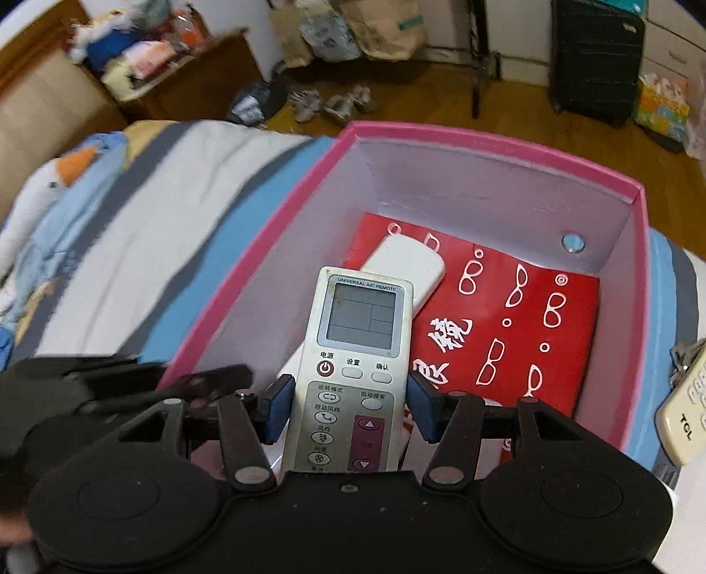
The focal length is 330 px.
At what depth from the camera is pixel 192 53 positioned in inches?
26.92

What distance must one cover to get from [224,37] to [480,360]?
1.135 metres

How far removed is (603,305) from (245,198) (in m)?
0.380

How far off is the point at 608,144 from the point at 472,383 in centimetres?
123.2

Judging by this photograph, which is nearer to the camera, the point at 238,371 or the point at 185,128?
the point at 238,371

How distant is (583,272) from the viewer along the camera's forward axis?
0.202 meters

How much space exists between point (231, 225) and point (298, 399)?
0.944 ft

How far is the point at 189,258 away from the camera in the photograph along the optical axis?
35.2cm

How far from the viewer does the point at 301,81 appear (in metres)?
1.380

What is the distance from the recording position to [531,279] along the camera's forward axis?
0.704 feet

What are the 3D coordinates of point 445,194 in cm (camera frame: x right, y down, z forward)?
(7.2, -8.4, 23.0)

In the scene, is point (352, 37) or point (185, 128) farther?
point (352, 37)

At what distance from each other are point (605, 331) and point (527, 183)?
10.5 centimetres

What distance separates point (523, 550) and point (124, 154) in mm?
875

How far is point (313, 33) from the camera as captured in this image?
39.87 inches

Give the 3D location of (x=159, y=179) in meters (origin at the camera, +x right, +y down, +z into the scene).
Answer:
(-0.337, -0.221, 0.479)

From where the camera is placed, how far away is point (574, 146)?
838mm

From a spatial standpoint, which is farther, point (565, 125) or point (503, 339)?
point (565, 125)

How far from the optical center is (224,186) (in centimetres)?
40.0

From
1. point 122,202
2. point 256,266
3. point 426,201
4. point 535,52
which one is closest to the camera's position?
point 256,266

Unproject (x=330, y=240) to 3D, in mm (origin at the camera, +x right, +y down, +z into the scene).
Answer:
(-15, -48, 241)

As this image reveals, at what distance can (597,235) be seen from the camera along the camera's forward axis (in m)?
0.174

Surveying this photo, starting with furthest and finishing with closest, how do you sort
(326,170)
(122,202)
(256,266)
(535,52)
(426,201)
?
(535,52), (122,202), (426,201), (326,170), (256,266)
